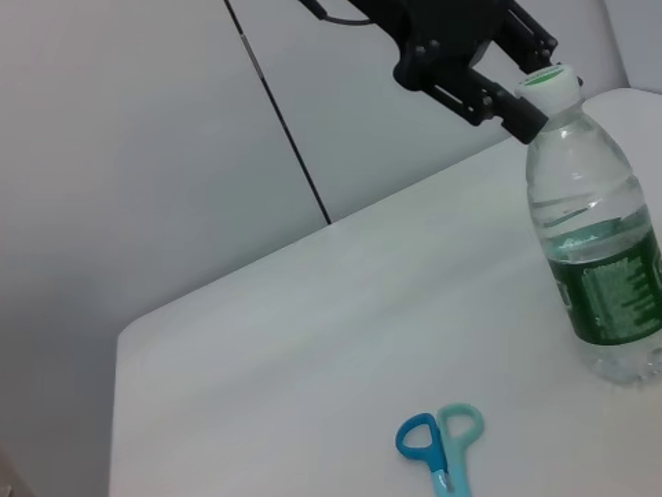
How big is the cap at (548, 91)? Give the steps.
Real size ≈ 2.6 cm
Opposite edges: (529, 101), (577, 77)
Size in pixels = sqrt((577 - 529)^2 + (101 - 77)^2) = 54 px
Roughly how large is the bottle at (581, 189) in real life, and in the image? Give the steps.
Real size ≈ 18.0 cm
Opposite edges: (542, 71), (645, 382)
Size in pixels = sqrt((645 - 542)^2 + (382 - 71)^2) = 328 px
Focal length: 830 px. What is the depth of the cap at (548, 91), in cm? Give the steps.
Depth = focal length * real size / size in pixels = 830 * 2.6 / 54 = 40.0 cm
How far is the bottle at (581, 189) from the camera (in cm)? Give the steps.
Depth = focal length * real size / size in pixels = 830 * 18.0 / 328 = 45.5 cm
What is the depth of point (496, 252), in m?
0.666
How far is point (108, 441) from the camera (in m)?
0.869
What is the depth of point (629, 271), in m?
0.433
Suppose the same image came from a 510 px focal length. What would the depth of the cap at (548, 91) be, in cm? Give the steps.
Depth = focal length * real size / size in pixels = 510 * 2.6 / 54 = 24.6 cm
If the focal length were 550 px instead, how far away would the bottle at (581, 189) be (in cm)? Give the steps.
Depth = focal length * real size / size in pixels = 550 * 18.0 / 328 = 30.2 cm
